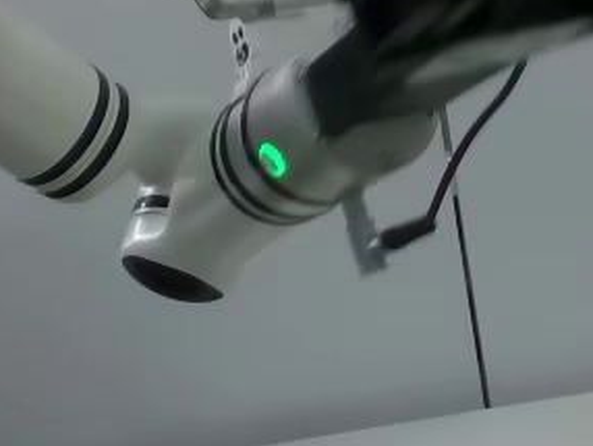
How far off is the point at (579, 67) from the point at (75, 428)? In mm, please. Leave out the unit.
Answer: 401
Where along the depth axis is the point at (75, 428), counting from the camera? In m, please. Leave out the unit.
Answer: 0.832
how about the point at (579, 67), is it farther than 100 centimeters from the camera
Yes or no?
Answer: No
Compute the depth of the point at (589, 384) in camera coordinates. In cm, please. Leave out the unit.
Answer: 81.9
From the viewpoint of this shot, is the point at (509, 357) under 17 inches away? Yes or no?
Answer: No
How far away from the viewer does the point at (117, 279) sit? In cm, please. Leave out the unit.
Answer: 81.7
